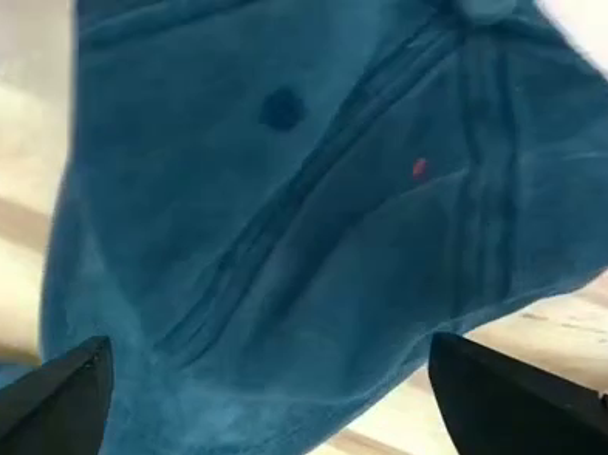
pointing at the blue hat located at (368, 169): required horizontal and vertical move
Answer:
3.1 centimeters to the right, 3.2 centimeters up.
find the forward offset of the blue hat located at (368, 169) from the fingertips along the tool axis
Answer:
6.5 centimeters.
